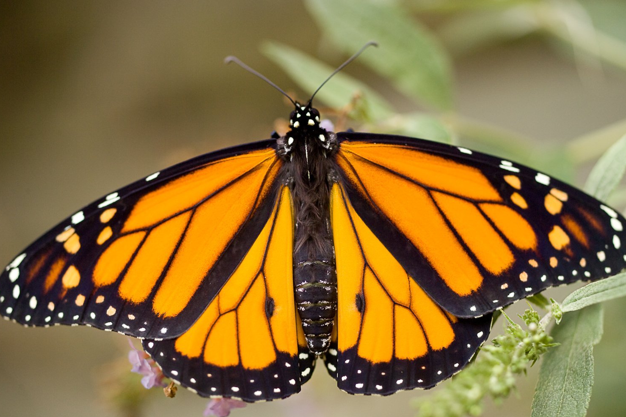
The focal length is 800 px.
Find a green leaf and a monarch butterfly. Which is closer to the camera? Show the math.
Green leaf: at (333, 88), depth ≈ 14.4 cm
Monarch butterfly: at (314, 261), depth ≈ 11.3 cm
Comparison: 11.3 < 14.4
Closer: monarch butterfly
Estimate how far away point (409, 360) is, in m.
0.109
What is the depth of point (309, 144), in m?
0.117
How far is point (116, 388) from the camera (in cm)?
14.0
